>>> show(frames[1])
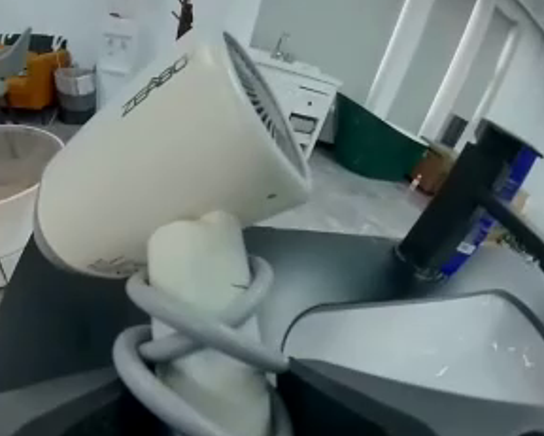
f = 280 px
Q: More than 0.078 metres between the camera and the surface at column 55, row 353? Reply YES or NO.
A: YES.
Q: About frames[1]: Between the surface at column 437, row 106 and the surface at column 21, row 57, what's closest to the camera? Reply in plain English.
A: Closer: the surface at column 21, row 57
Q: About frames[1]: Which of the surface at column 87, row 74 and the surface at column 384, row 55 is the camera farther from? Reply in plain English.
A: That's the surface at column 384, row 55.
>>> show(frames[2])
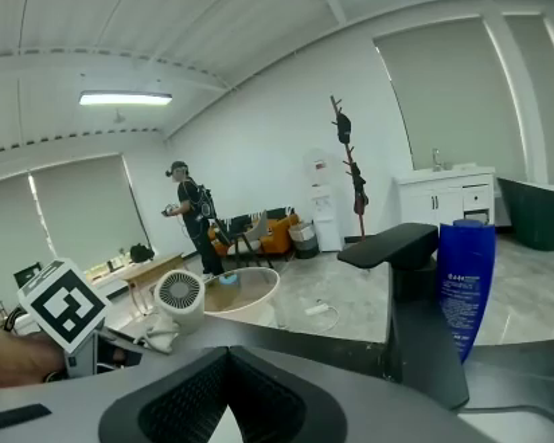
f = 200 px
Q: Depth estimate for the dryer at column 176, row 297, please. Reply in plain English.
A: Estimated at 0.24 metres.
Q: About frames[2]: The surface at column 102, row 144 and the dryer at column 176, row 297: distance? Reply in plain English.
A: Roughly 3.87 metres in a straight line.
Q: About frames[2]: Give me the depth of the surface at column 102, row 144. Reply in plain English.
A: 2.57 metres or so.
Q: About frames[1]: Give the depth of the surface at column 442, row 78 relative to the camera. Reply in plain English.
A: 3.11 metres.
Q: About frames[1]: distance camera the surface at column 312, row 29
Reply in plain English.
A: The surface at column 312, row 29 sits about 2.45 metres away.
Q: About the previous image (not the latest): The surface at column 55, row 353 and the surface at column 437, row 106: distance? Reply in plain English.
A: That's roughly 4.11 metres.
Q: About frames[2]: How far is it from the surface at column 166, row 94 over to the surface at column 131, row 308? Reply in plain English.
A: Straight line: 2.72 metres.
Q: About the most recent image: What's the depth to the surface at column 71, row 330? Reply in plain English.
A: Somewhere near 0.10 metres.
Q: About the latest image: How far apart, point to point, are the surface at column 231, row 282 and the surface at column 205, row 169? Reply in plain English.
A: Somewhere around 2.71 metres.
